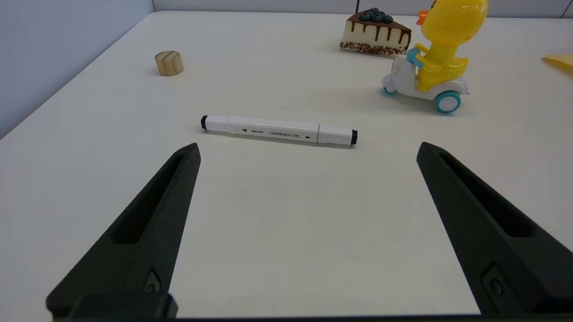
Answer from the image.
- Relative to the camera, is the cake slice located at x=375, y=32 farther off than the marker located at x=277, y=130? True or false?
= true
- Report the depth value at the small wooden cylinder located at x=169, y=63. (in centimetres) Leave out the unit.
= 37.0
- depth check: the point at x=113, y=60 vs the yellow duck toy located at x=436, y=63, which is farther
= point at x=113, y=60
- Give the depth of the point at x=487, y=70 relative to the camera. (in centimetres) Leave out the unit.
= 40.1
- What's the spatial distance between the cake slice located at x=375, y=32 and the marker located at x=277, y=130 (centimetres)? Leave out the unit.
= 23.7
